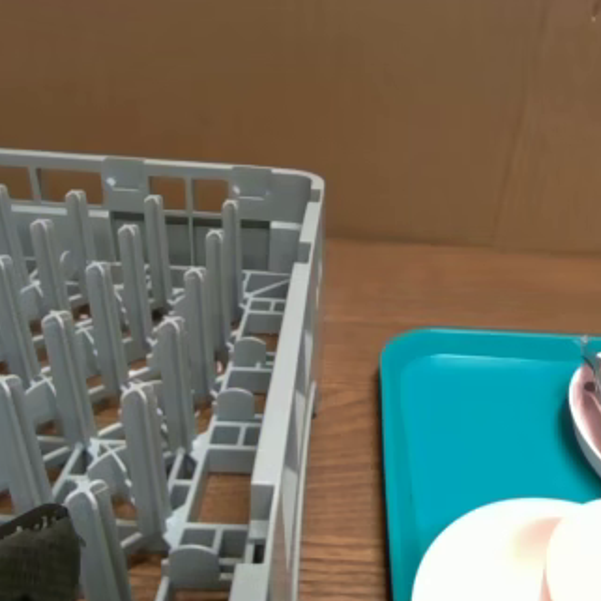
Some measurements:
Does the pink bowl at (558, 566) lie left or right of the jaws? right
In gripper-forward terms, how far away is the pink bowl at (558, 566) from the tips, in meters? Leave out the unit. 0.064
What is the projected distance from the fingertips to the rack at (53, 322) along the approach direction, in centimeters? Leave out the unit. 18.5
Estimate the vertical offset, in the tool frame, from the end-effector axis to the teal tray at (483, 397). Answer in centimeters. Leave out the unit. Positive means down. 14.9
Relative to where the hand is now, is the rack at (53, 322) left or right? left
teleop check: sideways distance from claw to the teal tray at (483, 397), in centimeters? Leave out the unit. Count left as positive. -7.4
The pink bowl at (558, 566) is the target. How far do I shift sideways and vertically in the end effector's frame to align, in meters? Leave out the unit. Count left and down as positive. (-0.058, 0.077)
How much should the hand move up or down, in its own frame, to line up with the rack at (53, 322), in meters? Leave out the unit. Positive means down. 0.053
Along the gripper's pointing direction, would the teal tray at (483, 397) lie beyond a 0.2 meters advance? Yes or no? yes
